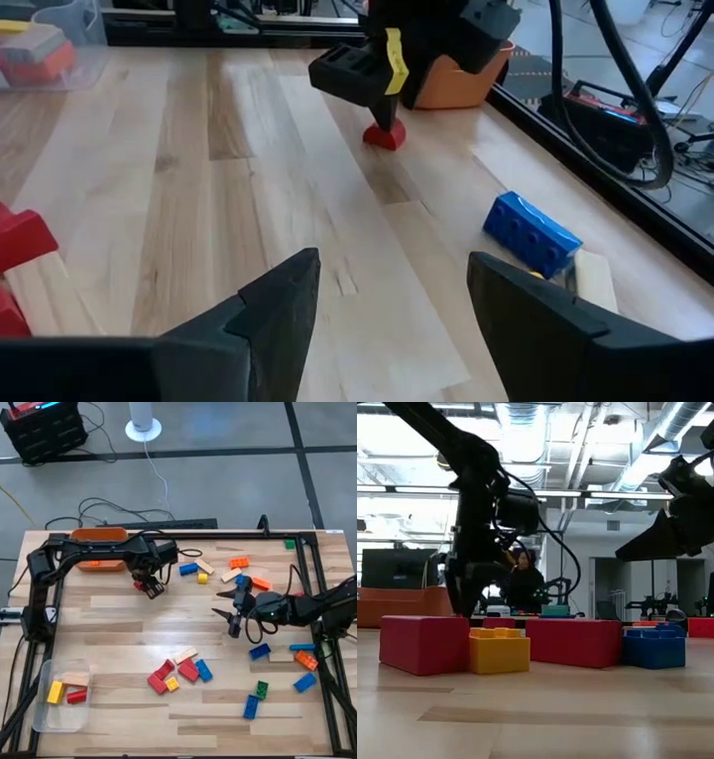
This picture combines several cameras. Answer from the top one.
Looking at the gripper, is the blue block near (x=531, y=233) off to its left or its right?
Right, as far as I can tell.
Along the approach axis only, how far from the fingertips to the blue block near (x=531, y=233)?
Roughly 14.0cm.
